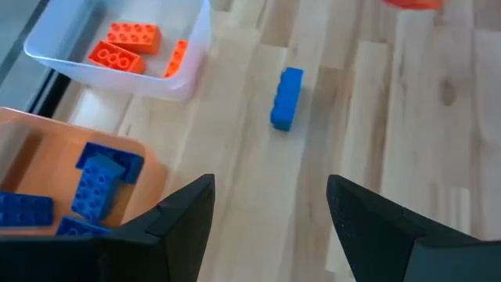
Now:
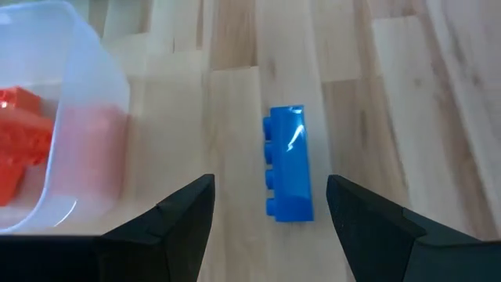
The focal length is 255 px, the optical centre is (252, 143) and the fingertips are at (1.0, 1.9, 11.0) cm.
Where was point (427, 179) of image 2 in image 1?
[358, 131]
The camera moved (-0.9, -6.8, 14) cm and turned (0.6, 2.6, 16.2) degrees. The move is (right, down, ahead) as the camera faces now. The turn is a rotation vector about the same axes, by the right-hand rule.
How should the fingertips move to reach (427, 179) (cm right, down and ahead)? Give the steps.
Match in image 1: (358, 131)
Lens distortion: small
With the camera's turn undone = (358, 131) rotated by (-0.6, -2.6, -16.2) degrees = (338, 107)
Disparity in x = 338 - 427 = -89 px
Pixels from centre = 338 - 252 = 86 px
Depth = (focal length * move right - pixels from centre * move ahead) / disparity = (255 * (-0.9) - 86 * 14) / (-89) = (-229.5 - 1204) / (-89) = -1433.5 / (-89) = 16.1 cm
Right of the camera ≈ 11.3 cm
Down from the camera ≈ 2.3 cm
Offset = (right, down, depth) - fingertips = (11.3, 2.3, 16.1) - (1.0, 1.9, 11.0) = (10.3, 0.4, 5.1) cm
Between the fingers? no
